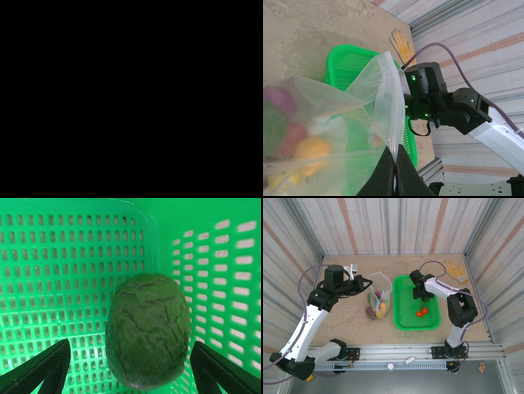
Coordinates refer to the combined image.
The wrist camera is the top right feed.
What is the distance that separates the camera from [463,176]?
757mm

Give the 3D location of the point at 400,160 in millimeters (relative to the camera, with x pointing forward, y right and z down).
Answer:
(74, 4, 29)

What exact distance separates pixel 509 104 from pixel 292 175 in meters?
0.763

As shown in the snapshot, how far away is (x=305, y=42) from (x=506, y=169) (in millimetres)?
859

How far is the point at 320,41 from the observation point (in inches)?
17.04

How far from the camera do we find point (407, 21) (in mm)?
855

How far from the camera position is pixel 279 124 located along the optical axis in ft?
0.961

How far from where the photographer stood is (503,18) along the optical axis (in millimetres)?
656

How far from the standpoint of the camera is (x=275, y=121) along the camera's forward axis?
0.292 metres

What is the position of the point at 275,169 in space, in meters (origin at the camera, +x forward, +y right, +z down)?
(0.279, -0.207, 0.127)

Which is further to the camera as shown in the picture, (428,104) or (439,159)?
(439,159)

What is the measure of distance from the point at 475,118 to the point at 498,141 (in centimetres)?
5.8

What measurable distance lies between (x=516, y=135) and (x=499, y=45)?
1.768ft

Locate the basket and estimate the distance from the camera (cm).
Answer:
(344, 61), 42.1 cm

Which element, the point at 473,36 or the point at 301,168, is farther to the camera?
the point at 473,36

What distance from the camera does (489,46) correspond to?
688 mm

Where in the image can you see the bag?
[344, 122]

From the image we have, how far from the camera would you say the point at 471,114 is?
282mm
